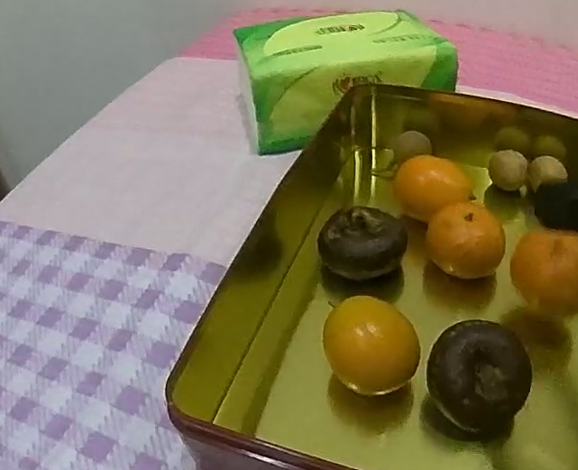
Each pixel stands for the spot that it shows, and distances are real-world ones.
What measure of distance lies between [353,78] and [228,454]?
249 millimetres

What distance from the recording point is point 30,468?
0.211 m

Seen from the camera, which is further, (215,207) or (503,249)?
(215,207)

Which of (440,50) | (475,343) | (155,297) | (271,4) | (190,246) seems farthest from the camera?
(271,4)

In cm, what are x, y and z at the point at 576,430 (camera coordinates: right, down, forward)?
(12.1, 7.5, 19.8)

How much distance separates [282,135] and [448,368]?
205 millimetres

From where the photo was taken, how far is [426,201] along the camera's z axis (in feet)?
0.912

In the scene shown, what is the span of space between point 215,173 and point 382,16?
0.544 feet

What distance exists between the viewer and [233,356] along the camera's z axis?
225 millimetres

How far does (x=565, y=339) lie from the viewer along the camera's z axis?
233 millimetres

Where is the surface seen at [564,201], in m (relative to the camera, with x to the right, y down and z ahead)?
(0.093, -0.016, 0.175)

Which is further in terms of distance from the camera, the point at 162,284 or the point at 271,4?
the point at 271,4

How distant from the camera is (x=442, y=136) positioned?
331 millimetres

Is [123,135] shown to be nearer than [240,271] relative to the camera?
No

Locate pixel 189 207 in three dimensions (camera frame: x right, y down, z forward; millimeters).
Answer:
(-59, -17, 332)

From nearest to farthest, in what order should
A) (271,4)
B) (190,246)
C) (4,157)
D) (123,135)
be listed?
1. (190,246)
2. (123,135)
3. (271,4)
4. (4,157)

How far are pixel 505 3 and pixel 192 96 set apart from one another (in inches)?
12.49

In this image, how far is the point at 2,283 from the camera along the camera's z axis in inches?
12.15

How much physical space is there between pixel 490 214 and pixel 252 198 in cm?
13.9

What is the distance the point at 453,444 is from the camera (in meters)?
0.201

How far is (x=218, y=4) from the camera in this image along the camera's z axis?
643 millimetres

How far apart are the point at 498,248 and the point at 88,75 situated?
73.3cm

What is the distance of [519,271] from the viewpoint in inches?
9.15
